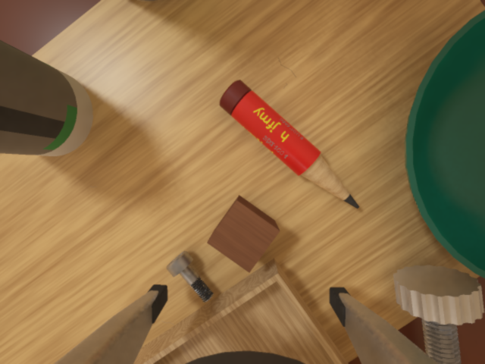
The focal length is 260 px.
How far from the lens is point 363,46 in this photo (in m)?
0.155

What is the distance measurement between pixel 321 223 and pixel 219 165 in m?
0.072

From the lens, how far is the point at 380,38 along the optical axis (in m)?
0.154

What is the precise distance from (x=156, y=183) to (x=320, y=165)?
0.099 m

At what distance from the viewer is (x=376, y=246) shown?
0.529ft

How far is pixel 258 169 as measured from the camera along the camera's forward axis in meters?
0.161

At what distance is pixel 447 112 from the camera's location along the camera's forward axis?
0.152 metres

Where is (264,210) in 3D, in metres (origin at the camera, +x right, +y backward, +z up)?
(0.014, -0.162, -0.018)

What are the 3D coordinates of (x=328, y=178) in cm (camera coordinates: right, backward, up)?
(4.8, -14.5, 0.2)

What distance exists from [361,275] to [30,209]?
21.3 cm

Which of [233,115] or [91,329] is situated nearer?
[233,115]

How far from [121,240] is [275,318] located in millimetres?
108

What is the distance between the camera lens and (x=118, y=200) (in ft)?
0.538

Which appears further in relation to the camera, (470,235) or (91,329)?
(91,329)

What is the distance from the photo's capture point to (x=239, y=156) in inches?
6.32

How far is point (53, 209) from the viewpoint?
16.6cm
